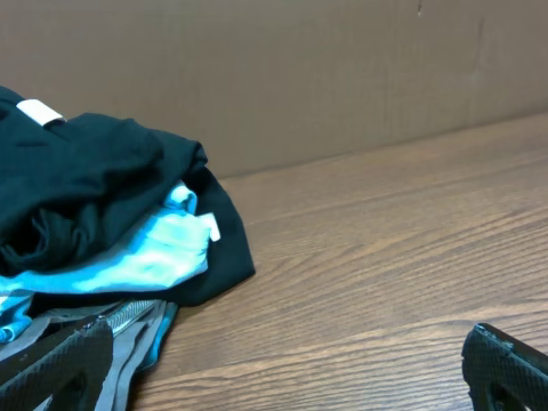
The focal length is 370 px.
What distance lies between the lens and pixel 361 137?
0.61m

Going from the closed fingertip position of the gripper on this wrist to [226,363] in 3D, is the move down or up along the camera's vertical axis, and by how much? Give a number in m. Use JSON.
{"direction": "down", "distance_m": 0.095}

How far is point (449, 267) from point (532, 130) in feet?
1.24

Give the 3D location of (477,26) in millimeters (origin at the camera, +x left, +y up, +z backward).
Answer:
(-304, 267, -534)

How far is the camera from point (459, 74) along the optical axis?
571 mm

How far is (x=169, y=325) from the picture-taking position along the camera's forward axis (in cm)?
35.5

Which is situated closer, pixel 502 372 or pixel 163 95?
pixel 502 372

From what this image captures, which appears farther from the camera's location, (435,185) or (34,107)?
(435,185)

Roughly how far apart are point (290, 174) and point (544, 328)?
40.1cm

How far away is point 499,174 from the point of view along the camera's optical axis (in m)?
0.47

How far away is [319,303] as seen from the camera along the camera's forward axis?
1.121 feet

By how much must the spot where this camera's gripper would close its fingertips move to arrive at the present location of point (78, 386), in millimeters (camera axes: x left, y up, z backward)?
(48, -6, 11)

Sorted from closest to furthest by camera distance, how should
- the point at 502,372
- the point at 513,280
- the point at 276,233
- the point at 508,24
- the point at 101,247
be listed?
the point at 502,372 < the point at 101,247 < the point at 513,280 < the point at 276,233 < the point at 508,24

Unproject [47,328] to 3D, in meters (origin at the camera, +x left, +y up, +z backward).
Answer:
(0.161, -0.088, -0.270)

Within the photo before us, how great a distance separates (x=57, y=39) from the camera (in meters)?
0.50

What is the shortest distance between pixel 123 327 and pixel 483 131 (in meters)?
0.59

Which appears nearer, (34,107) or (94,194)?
(94,194)

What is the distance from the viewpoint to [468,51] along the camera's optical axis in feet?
1.81

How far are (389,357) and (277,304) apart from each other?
115 millimetres

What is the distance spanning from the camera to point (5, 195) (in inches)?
9.73

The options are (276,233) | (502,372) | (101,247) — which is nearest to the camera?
(502,372)

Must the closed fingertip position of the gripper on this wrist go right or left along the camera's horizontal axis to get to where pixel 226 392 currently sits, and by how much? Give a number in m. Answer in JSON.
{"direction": "left", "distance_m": 0.040}

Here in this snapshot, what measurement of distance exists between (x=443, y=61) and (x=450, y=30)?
44 millimetres

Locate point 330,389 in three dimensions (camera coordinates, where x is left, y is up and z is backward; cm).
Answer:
(-4.1, -13.3, -26.5)

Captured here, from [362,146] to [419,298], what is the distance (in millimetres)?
352

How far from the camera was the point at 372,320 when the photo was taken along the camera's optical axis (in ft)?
1.02

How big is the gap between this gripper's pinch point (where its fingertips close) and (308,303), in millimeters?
257
